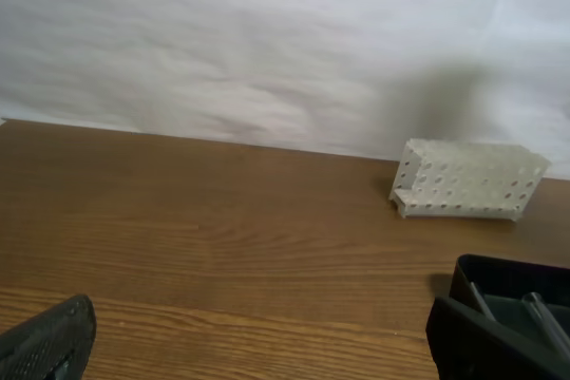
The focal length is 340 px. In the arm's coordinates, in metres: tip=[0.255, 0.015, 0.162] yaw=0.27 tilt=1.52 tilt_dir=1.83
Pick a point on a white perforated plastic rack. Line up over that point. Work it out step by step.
White perforated plastic rack: pixel (467, 179)
Where the gripper would land: below the picture
Offset right in the picture: about 0.271 m
Offset up in the picture: about 0.331 m
Picture right, in the arm's axes = (cos(yaw), sin(yaw)) = (cos(0.27), sin(0.27)) = (0.964, 0.267)
Picture up, in the arm's axes = (-sin(yaw), cos(yaw)) = (-0.267, 0.964)
Move = offset right * picture right + offset up * picture up = 0.271 * (0.964, 0.267) + 0.331 * (-0.267, 0.964) = (0.173, 0.391) m
Target = tip + move = (0.255, 0.015) + (0.173, 0.391) = (0.428, 0.406) m
Length of the move = sqrt(0.173^2 + 0.391^2) = 0.428 m
Lined up already (within 0.02 m)? 0.428 >= 0.02, so no
